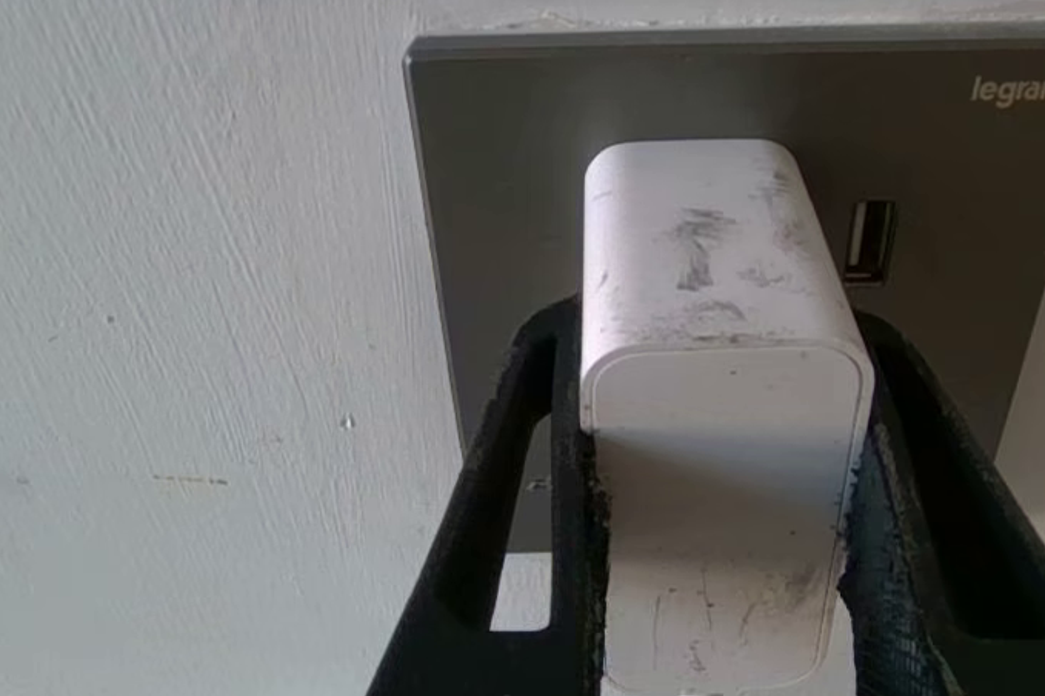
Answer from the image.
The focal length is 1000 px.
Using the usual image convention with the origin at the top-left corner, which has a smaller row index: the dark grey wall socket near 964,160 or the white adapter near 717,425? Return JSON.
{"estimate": "the dark grey wall socket"}
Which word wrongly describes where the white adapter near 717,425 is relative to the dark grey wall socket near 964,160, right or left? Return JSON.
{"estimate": "right"}
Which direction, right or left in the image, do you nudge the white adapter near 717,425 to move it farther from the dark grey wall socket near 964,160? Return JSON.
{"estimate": "left"}
